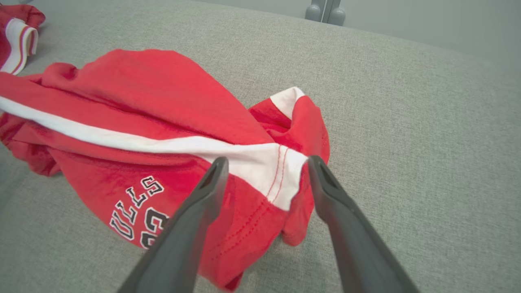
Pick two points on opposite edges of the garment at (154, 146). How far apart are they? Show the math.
Physical size ≈ 15.0 cm
Endpoints: (127, 240), (182, 55)
Size in pixels = sqrt((182 - 127)^2 + (240 - 55)^2) = 193 px
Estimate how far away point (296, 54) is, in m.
0.261
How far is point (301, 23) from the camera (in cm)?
29.6
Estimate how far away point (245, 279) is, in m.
0.148
